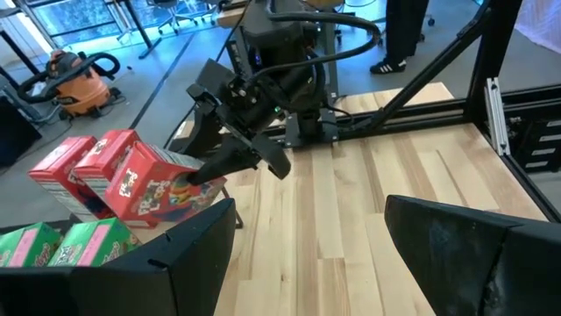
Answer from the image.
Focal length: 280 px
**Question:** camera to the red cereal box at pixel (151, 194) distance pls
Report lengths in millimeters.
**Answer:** Approx. 306mm.

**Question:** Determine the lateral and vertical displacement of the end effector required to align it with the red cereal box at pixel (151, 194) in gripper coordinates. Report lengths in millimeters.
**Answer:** Left 154mm; down 83mm.

